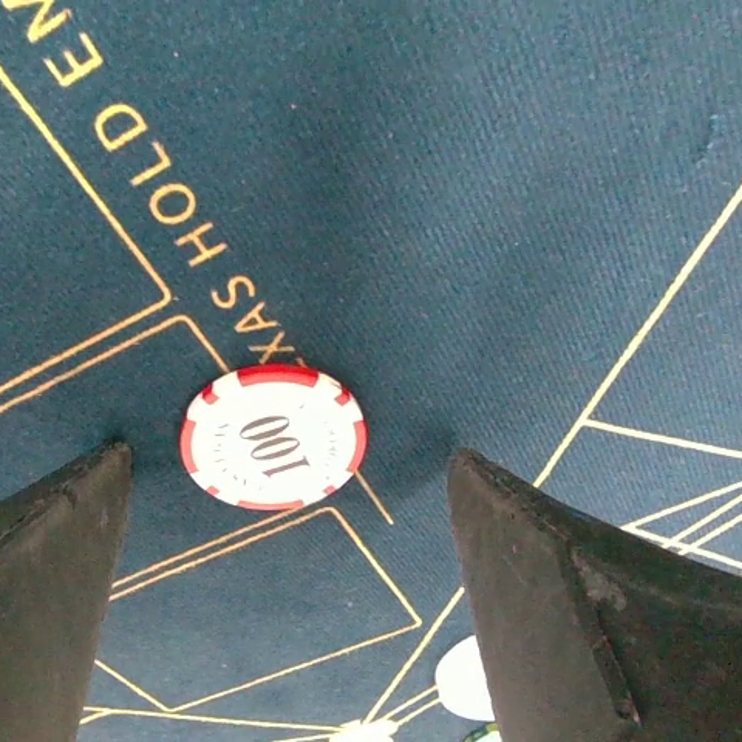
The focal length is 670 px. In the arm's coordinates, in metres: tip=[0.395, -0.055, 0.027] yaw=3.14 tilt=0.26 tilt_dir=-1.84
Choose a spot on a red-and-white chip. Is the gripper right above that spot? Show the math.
Red-and-white chip: pixel (272, 436)
Spot straight below the gripper: (284, 456)
Error right in the image ≈ -0.003 m
Error up in the image ≈ 0.009 m
Image right, in the arm's axes = (cos(yaw), sin(yaw)) = (cos(3.14), sin(3.14)) = (-1.000, 0.002)
Image up, in the arm's axes = (-sin(yaw), cos(yaw)) = (-0.002, -1.000)
Move = error right × image right + error up × image up = -0.003 × (-1.000, 0.002) + 0.009 × (-0.002, -1.000) = (0.003, -0.009) m
Goal = tip + move = (0.395, -0.055) + (0.003, -0.009) = (0.398, -0.064) m
Distance to move = √(0.003² + (-0.009)²) = 0.009 m
Lined up (within 0.02 m)? 0.009 < 0.02, so yes
